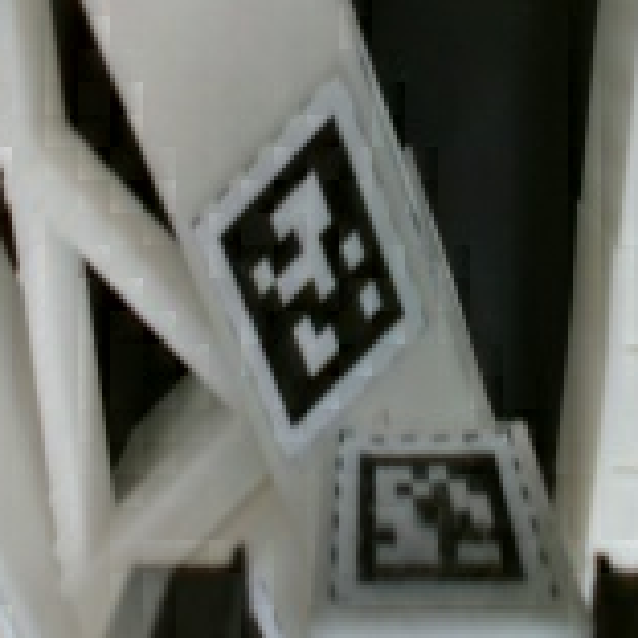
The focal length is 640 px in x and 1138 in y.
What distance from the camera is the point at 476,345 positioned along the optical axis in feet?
0.65

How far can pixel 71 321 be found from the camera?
0.12 metres

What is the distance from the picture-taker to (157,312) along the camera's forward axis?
4.30 inches

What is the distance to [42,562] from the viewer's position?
0.12 meters

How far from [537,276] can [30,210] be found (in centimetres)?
14.2

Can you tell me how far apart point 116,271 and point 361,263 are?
4.1 centimetres

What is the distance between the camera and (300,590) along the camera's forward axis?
0.354 ft

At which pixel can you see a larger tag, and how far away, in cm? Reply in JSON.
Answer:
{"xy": [312, 255], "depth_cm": 9.7}

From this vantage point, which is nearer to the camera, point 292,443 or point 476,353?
point 292,443

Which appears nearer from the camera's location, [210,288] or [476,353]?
[210,288]

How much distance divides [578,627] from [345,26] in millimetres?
54

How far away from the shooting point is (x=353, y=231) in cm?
9.6

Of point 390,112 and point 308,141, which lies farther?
point 390,112

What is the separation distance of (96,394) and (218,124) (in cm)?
4.6

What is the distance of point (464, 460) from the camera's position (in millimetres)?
84

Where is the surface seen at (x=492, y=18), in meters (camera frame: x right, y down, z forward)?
(0.050, -0.049, 0.181)

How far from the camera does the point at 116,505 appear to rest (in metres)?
0.13

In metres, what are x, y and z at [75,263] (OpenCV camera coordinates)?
(-0.042, -0.006, 0.118)
